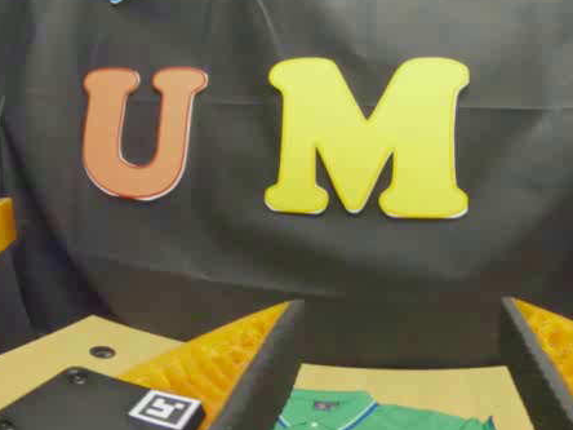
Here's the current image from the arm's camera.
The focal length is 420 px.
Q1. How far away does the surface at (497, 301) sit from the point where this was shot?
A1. 66.9 cm.

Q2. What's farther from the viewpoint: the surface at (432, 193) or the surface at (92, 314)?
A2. The surface at (92, 314).

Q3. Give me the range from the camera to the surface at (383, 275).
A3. 71.4 cm.

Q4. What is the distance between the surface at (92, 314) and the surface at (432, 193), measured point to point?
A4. 83.3 cm.

